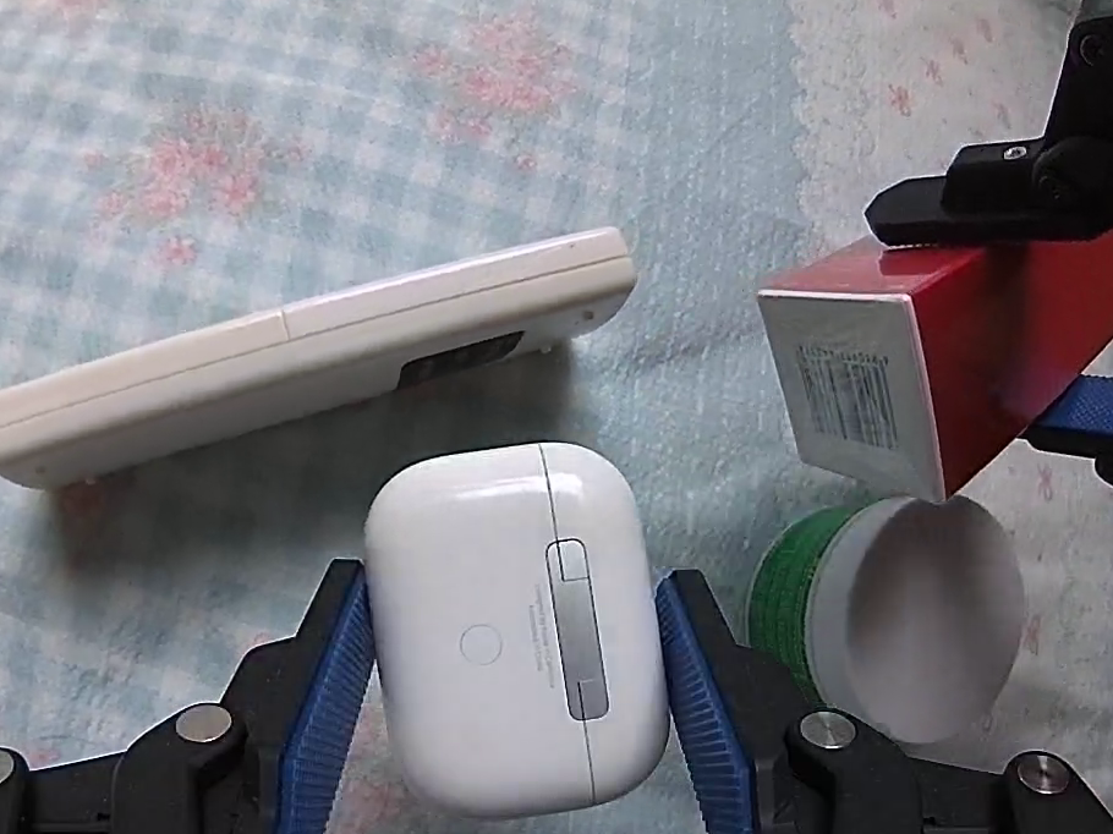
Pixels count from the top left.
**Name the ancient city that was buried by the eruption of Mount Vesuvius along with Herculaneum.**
Pompeii

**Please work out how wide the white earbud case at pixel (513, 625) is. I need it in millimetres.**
42mm

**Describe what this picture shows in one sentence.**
A gripper holds a glossy white earbud case over a floral, checked fabric, with a long pale device, a round hollow object and a box held by another gripper nearby.

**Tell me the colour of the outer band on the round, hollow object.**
The outer band is green.

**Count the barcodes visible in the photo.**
There is one barcode.

